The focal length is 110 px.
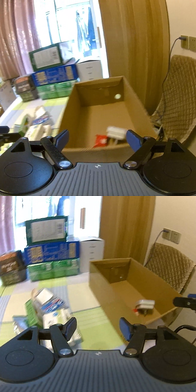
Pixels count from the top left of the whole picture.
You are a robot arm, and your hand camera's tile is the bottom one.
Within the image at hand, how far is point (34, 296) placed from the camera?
403 millimetres

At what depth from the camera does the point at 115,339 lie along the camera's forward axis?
32.4 centimetres

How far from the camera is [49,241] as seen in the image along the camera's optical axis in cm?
43.9

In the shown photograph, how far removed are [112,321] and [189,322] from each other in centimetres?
71.9

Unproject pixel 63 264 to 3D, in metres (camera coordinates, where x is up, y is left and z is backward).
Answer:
(0.146, 0.172, -0.522)

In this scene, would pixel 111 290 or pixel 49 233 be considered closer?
pixel 111 290

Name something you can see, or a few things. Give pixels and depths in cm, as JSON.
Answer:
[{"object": "cardboard box", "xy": [100, 280], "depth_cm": 36.8}]

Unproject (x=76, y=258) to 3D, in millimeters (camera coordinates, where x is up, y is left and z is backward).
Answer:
(175, 110, -536)

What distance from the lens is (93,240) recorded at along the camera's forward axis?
0.535m

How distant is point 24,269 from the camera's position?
1.588 feet

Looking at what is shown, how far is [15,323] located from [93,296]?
12.83 inches

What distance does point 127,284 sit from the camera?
0.548 metres

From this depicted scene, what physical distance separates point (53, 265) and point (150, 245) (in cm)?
81.5

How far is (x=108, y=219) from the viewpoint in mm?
653

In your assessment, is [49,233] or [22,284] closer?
[49,233]

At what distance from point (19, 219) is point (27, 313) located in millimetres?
2063

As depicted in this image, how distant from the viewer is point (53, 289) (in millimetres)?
496
